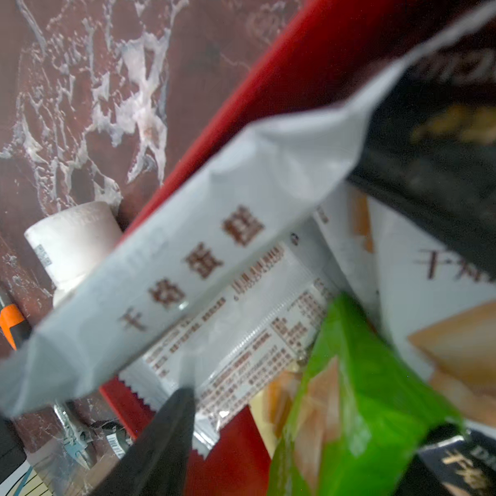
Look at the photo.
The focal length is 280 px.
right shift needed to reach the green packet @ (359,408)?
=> Yes.
